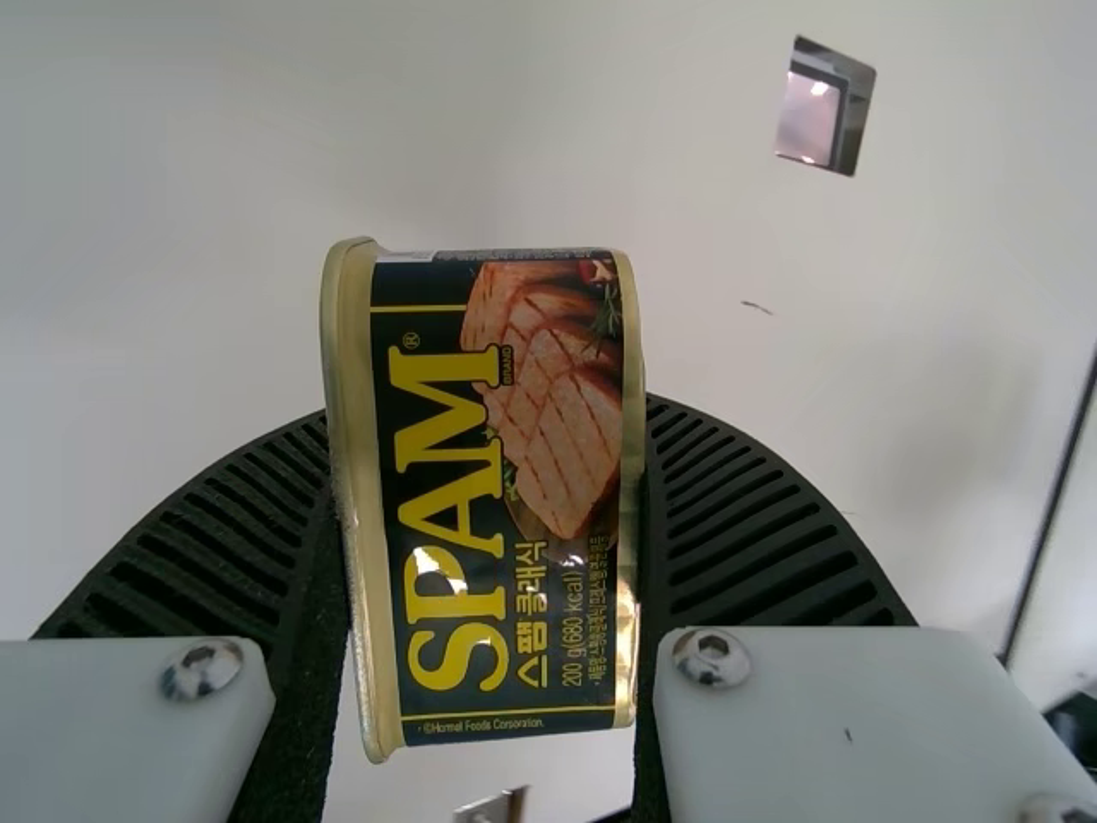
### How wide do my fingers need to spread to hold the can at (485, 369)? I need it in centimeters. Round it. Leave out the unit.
5

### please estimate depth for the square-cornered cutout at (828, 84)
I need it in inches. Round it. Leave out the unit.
12

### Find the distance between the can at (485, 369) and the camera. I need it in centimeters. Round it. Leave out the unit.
10

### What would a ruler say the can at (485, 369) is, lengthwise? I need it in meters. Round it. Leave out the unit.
0.08

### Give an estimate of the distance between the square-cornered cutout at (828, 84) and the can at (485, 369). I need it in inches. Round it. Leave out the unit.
11

